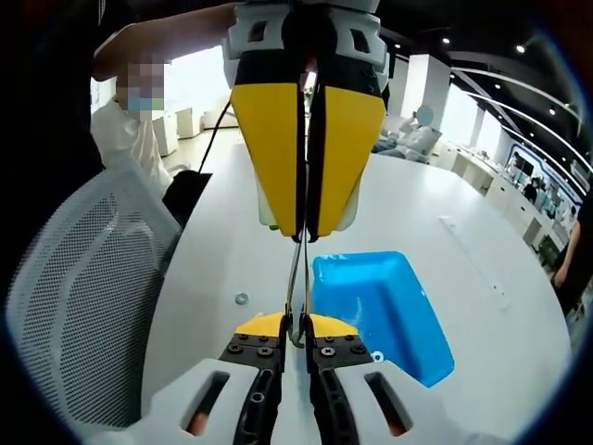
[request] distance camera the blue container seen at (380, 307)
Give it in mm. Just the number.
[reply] 218
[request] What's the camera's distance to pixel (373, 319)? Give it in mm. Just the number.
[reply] 206
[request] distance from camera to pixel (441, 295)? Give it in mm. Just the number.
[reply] 234
